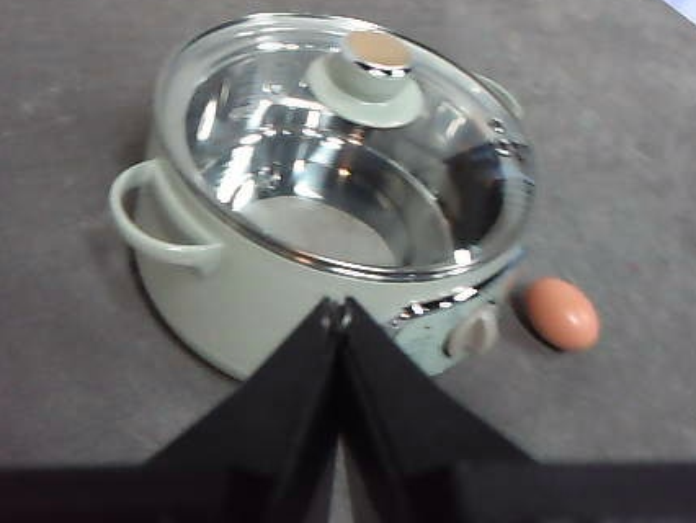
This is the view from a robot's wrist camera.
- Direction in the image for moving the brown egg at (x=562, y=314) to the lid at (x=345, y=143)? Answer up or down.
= up
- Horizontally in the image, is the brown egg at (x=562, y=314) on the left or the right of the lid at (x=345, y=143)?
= right
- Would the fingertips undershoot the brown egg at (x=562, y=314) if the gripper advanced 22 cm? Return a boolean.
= true
